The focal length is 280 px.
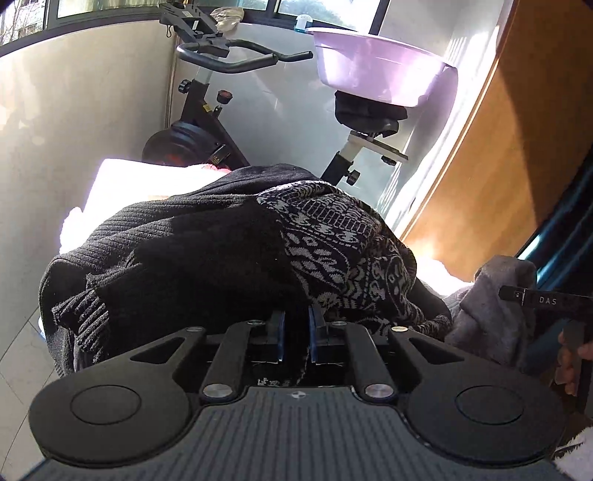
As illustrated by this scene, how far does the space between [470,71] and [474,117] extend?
0.155 meters

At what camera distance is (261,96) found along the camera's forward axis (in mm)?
1085

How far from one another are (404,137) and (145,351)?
3.707ft

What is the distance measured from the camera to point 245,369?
7.1cm

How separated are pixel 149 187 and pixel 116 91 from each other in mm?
974

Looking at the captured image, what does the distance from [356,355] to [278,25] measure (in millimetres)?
1290

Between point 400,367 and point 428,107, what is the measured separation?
0.942 metres

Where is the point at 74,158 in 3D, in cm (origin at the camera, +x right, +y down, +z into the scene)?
(-86.7, -33.4, 77.2)

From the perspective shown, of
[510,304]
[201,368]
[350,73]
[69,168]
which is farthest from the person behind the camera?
[69,168]

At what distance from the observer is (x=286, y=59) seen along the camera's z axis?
0.850 m

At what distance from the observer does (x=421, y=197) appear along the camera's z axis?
0.563 m

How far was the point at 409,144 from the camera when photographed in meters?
0.938

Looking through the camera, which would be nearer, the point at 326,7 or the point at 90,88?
the point at 90,88

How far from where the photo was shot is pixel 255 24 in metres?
0.896

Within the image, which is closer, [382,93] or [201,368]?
[201,368]

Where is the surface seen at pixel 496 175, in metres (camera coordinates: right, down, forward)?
(0.405, -0.140, 0.445)

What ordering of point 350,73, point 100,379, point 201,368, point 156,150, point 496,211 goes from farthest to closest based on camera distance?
point 156,150 > point 350,73 > point 496,211 > point 201,368 > point 100,379

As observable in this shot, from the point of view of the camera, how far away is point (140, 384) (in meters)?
0.055

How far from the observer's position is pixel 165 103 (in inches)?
45.49

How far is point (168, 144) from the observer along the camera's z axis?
956 millimetres

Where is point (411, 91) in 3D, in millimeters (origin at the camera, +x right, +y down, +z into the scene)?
(297, -398, 598)

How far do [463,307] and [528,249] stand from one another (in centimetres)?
38.1

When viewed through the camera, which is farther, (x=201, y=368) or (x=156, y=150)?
(x=156, y=150)
